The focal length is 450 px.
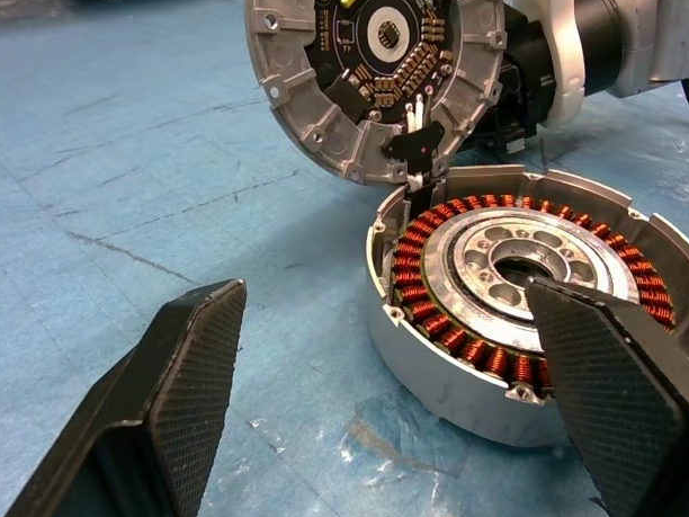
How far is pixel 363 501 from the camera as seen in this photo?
105 millimetres

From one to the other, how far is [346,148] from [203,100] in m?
0.178

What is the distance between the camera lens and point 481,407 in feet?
0.328

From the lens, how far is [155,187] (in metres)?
0.203

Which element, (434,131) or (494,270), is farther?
(434,131)

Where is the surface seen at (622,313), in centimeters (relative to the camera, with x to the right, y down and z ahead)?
(4.7, 0.9, 7.3)

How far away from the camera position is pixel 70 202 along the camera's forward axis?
194 millimetres

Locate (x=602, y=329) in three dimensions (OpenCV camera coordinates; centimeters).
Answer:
(4.4, 1.2, 7.3)

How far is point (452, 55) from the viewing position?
0.487ft

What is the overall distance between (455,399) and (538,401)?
0.064 ft

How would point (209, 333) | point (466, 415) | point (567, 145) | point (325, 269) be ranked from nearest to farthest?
point (209, 333), point (466, 415), point (325, 269), point (567, 145)

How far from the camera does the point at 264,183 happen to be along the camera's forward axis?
20.7 cm

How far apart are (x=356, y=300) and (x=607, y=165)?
0.522 feet

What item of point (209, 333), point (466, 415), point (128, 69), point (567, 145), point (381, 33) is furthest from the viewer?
point (128, 69)

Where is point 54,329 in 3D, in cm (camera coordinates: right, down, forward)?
(-9.4, 2.3, 14.2)

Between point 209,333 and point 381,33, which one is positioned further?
point 381,33

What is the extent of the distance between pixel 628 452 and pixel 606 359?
0.014 meters

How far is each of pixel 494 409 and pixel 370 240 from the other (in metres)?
0.055

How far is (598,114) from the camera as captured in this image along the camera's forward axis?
0.267 m

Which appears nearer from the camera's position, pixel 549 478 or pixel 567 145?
pixel 549 478

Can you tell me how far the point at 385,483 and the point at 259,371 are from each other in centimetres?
4.8

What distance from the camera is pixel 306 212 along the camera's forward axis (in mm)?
190

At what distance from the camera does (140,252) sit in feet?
0.557
